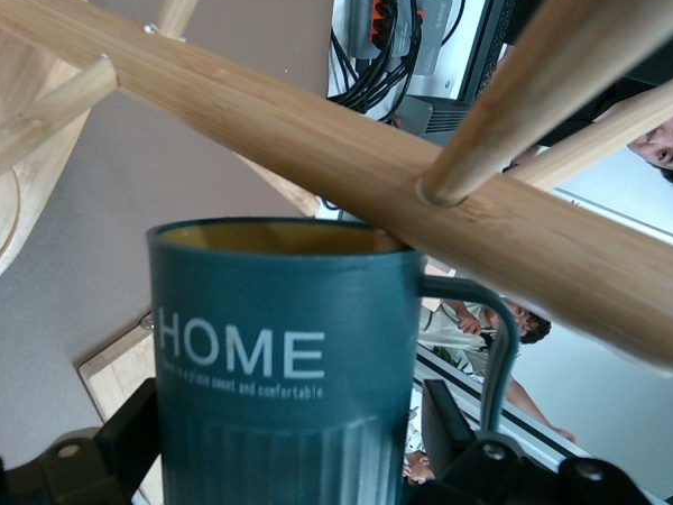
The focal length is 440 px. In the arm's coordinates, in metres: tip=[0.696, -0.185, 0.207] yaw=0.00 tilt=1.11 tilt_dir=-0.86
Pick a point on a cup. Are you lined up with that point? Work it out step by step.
Cup: pixel (287, 348)
Spot straight below the gripper: (20, 192)
Offset right in the picture ~ -0.012 m, after correcting for the viewing angle (in raw pixels, the point is right of the landing spot)
Offset up in the picture ~ 0.077 m, after correcting for the viewing angle (in raw pixels, the point is below the landing spot)
Picture right, in the arm's axes = (cos(yaw), sin(yaw)) = (cos(0.00), sin(0.00)) = (1.000, 0.000)
Picture up, in the arm's axes = (-sin(yaw), cos(yaw)) = (0.000, 1.000)
Move = offset right * picture right + offset up * picture up = -0.012 * (1.000, 0.000) + 0.077 * (0.000, 1.000) = (-0.012, 0.077) m
New position = tip + move = (0.696, -0.185) + (-0.012, 0.077) = (0.684, -0.108) m
Distance to move = sqrt((-0.012)**2 + 0.077**2) = 0.078 m
Lined up (within 0.02 m)? 0.078 >= 0.02, so no
